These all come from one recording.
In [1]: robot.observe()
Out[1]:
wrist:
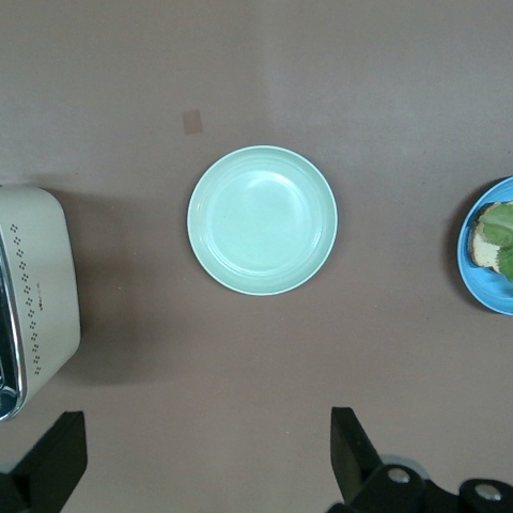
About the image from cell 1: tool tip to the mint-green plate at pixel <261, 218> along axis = 41.2 centimeters
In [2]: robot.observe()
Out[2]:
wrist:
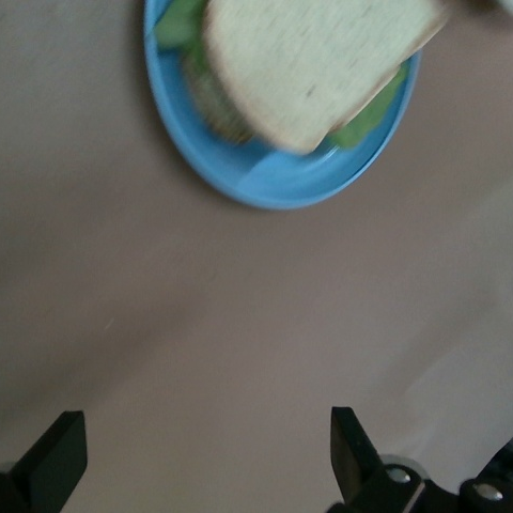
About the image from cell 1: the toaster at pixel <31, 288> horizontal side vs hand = Left
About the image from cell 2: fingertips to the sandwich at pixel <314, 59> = 19.0 centimeters
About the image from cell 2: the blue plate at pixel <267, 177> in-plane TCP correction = 3.1 centimeters to the right, 10.9 centimeters up
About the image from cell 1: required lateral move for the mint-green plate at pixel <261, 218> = Right
